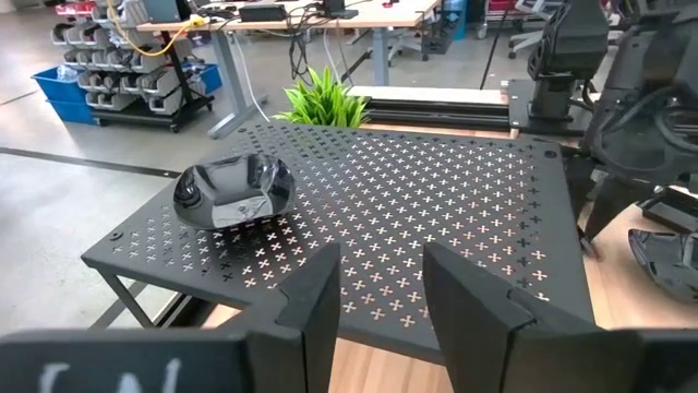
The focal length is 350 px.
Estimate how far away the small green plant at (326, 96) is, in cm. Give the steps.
Actual size ≈ 9.6 cm
Opposite edges: (287, 94), (362, 99)
Size in pixels = sqrt((362 - 287)^2 + (99 - 94)^2) = 75 px
Depth = focal length * actual size / size in pixels = 350 * 9.6 / 75 = 44.8 cm
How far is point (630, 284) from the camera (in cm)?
34.1
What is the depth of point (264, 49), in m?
4.300
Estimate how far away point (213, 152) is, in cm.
34.7
